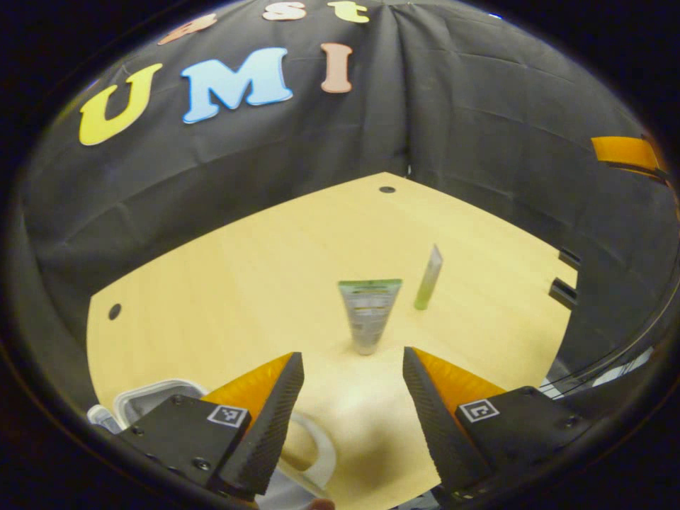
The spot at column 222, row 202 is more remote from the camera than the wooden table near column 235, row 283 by thirty-three centimetres.
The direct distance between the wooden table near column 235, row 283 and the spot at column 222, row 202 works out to fifty-one centimetres.
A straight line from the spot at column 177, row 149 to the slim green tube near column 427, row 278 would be ninety-one centimetres long.
